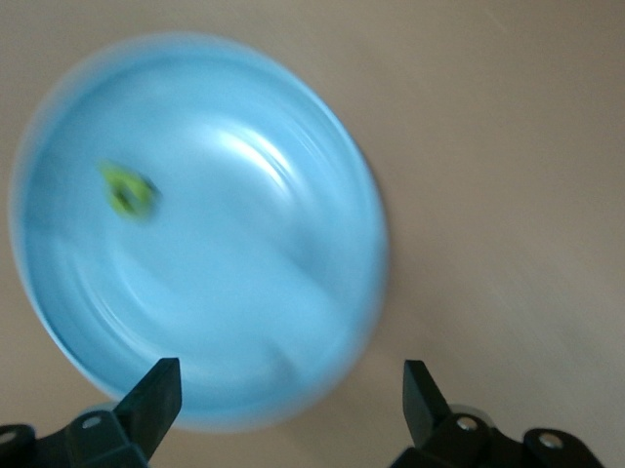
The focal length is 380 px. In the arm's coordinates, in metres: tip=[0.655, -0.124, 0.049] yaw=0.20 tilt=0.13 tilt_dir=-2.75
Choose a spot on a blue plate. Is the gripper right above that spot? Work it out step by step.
Blue plate: at (293, 292)
Spot straight below the gripper: (305, 345)
Offset right in the image ~ -0.007 m
Offset up in the image ~ 0.027 m
Image right, in the arm's axes = (cos(yaw), sin(yaw)) = (cos(0.20), sin(0.20)) = (0.980, 0.199)
Image up, in the arm's axes = (-sin(yaw), cos(yaw)) = (-0.199, 0.980)
Move = offset right * image right + offset up * image up = -0.007 * (0.980, 0.199) + 0.027 * (-0.199, 0.980) = (-0.012, 0.025) m
Target = tip + move = (0.655, -0.124) + (-0.012, 0.025) = (0.643, -0.099) m
Distance to move = sqrt((-0.012)**2 + 0.025**2) = 0.028 m
Lined up (within 0.02 m)? 0.028 >= 0.02, so no
